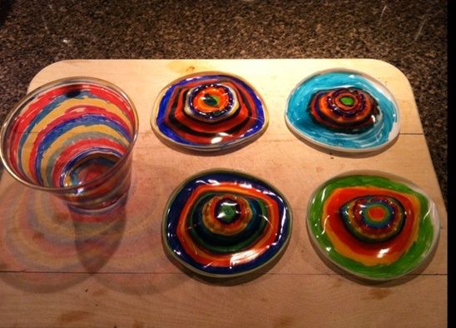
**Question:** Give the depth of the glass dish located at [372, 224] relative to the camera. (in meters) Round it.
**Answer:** The camera is 0.50 meters from the glass dish located at [372, 224].

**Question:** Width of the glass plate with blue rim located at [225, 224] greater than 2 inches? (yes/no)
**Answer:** yes

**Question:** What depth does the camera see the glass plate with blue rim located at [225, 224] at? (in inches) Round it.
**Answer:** Looks like 20 inches.

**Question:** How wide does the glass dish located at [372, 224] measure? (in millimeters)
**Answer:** The glass dish located at [372, 224]: about 94 millimeters.

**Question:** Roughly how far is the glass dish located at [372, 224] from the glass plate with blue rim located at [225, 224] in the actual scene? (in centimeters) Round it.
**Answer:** My estimate is 10 centimeters.

